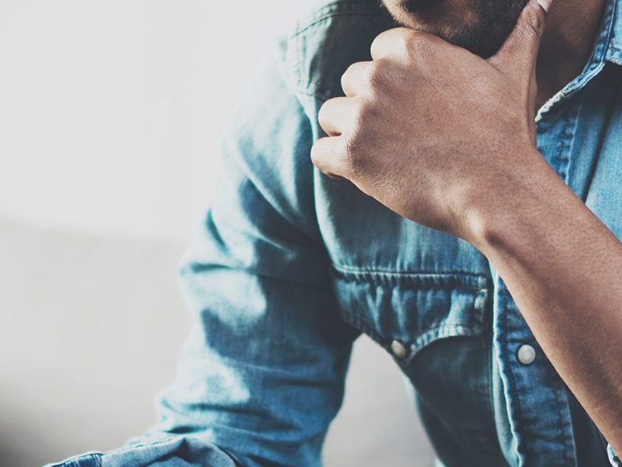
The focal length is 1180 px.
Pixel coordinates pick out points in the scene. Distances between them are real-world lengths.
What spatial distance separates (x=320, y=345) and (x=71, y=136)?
1.44 meters

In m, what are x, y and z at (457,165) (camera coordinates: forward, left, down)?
(0.76, -0.09, -0.04)

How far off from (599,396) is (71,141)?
5.99 feet

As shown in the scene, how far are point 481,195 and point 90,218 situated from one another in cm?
172

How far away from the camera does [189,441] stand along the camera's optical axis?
942 millimetres

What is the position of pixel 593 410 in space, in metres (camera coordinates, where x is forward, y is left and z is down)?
(0.71, -0.17, 0.11)

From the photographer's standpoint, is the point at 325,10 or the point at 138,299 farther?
the point at 138,299

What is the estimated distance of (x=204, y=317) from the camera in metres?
1.06

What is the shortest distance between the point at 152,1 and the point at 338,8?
1.38m

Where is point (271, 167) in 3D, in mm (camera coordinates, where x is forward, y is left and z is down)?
(1055, 35, -59)

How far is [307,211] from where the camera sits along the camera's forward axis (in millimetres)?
1039

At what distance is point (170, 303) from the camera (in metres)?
1.52

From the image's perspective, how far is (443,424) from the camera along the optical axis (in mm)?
1076

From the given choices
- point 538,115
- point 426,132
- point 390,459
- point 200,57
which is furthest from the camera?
point 200,57

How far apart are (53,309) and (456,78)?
873mm

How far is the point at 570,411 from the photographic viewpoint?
914 mm

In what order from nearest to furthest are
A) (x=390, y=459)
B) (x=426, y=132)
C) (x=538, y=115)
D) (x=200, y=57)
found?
(x=426, y=132)
(x=538, y=115)
(x=390, y=459)
(x=200, y=57)

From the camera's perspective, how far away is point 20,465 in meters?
1.50

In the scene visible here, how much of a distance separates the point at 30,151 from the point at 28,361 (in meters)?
0.96

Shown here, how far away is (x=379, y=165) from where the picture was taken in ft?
2.67

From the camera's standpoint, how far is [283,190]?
3.42 ft

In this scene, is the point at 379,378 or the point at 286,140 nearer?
the point at 286,140
